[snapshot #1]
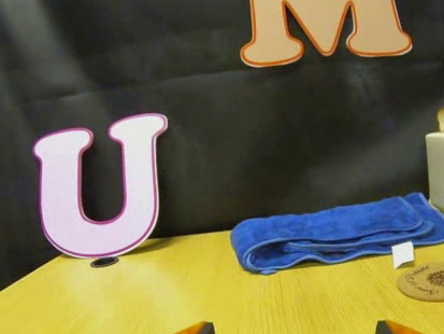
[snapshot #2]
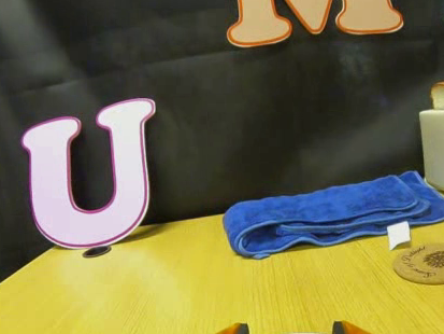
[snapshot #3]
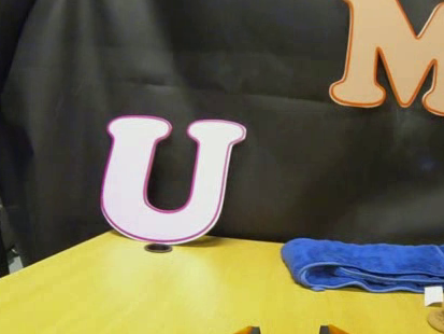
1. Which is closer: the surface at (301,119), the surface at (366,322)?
surface at (366,322)
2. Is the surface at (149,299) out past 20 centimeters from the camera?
Yes.
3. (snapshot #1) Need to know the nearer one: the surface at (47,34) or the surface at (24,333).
surface at (24,333)
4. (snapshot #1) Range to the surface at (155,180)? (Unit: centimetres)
64.3
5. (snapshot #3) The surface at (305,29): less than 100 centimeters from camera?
Yes.
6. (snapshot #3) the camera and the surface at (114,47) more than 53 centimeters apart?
Yes.
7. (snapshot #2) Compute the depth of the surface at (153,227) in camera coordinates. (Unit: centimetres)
65.2
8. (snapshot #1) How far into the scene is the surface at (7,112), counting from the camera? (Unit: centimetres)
64.7
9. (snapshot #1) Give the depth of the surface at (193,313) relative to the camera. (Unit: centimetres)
32.1
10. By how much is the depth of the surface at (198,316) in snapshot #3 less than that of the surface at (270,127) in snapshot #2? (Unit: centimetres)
26.5
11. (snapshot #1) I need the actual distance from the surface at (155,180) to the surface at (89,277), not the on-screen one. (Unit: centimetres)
24.2
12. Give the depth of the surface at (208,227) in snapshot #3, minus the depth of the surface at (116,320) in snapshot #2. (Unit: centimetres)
36.0
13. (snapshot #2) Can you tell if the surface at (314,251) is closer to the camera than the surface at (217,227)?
Yes.
